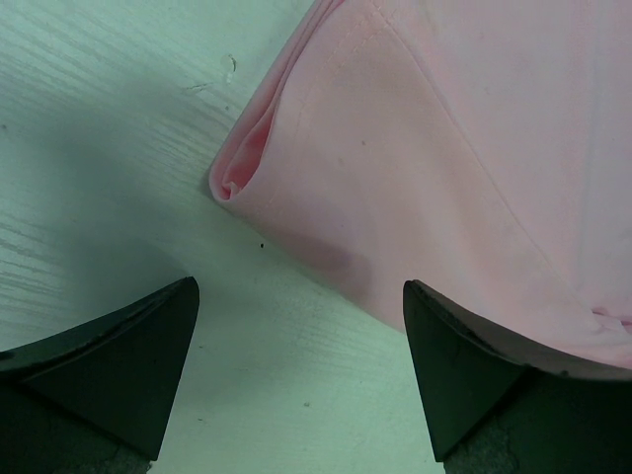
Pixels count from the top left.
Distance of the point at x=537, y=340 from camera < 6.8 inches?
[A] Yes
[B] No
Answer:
[B]
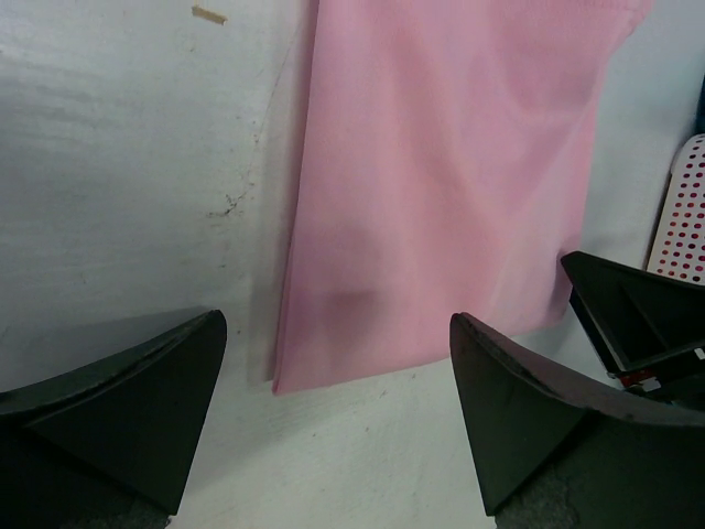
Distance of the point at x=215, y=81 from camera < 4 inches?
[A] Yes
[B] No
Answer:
[B]
